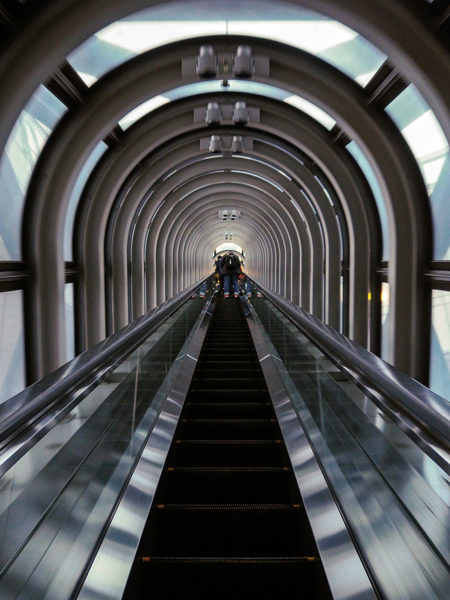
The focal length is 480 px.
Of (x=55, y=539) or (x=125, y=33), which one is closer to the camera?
(x=55, y=539)

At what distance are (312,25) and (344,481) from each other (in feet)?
21.4

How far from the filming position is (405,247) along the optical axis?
7711 mm

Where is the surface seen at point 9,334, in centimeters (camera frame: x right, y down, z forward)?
(-350, 57, 773)

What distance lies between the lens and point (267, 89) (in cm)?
976

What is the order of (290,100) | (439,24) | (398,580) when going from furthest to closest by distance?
1. (290,100)
2. (439,24)
3. (398,580)

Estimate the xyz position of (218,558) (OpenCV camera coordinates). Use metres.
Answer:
(-0.04, 1.48, 2.73)

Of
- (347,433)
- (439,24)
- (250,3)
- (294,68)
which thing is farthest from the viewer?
(294,68)

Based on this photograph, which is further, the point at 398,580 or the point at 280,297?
the point at 280,297

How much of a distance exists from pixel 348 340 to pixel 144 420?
187 centimetres

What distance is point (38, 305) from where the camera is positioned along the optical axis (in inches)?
316

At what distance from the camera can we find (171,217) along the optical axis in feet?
69.8

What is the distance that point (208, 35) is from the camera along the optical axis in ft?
24.7

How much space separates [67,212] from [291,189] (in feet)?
27.0

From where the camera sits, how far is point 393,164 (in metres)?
7.81

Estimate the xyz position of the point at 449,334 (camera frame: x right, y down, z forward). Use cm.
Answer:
(328, 50, 696)

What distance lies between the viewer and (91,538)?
8.12 ft

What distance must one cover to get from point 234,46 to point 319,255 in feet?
29.1

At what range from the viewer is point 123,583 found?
7.61ft

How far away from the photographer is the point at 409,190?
305 inches

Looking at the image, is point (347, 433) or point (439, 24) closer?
point (347, 433)

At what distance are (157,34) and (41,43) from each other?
8.19 feet

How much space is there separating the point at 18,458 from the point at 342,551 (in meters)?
1.68
